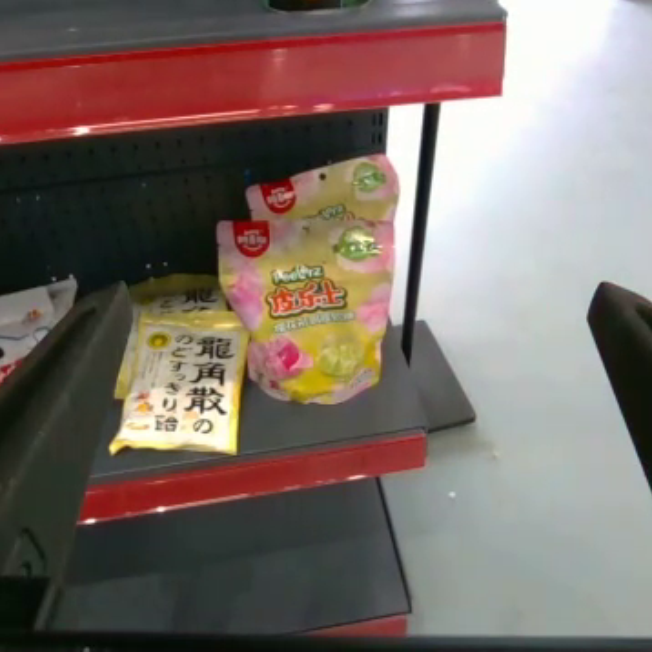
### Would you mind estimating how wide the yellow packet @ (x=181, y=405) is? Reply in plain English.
The yellow packet @ (x=181, y=405) has a width of 0.119 metres.

